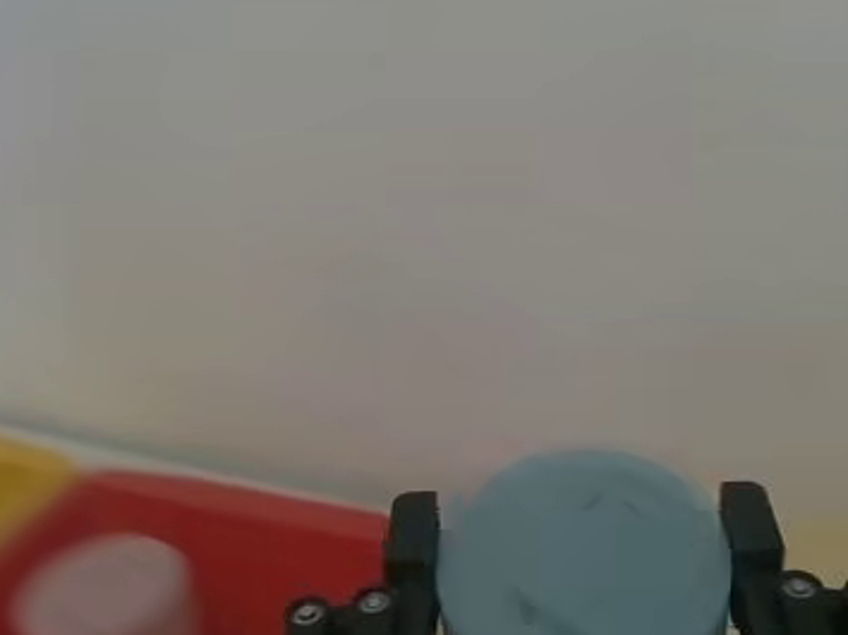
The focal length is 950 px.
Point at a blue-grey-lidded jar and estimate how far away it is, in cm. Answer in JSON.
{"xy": [583, 569], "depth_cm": 15.1}
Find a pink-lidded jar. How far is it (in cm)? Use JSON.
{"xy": [104, 617], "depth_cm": 28.6}
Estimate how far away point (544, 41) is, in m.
0.317
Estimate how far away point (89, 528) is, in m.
0.364
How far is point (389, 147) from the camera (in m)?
0.355
